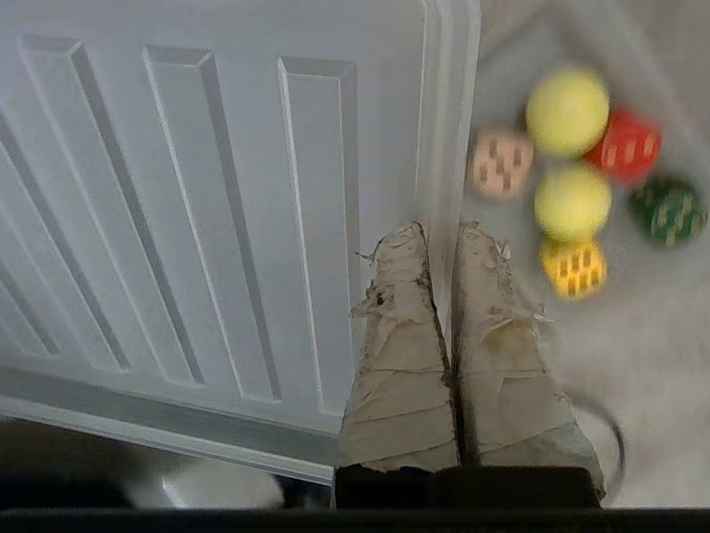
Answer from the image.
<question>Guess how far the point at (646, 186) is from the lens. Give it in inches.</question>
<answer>Roughly 15.5in from the viewpoint.</answer>
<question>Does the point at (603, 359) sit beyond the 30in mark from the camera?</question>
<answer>No</answer>
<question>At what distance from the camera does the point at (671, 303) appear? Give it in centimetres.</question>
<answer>That's 45.9cm.</answer>
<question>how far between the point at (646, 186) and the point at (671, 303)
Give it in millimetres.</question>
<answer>Best guess: 145mm.</answer>
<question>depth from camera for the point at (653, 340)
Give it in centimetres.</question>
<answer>Roughly 47.9cm.</answer>
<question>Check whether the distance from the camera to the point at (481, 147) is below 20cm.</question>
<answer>No</answer>
